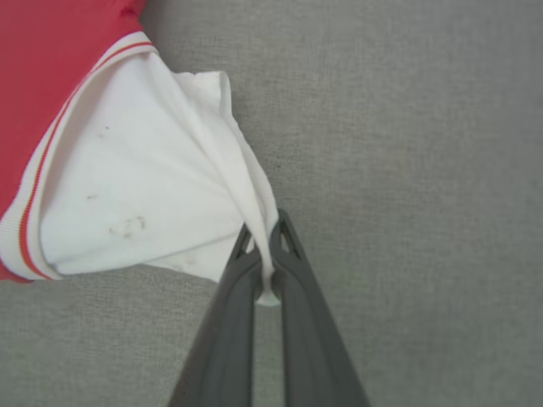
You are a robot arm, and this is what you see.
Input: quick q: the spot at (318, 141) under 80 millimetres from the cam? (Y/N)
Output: N
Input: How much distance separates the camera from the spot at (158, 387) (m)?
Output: 0.150 metres
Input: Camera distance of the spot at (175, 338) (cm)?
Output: 15.1 centimetres
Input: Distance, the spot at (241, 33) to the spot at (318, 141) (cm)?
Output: 9.3 centimetres
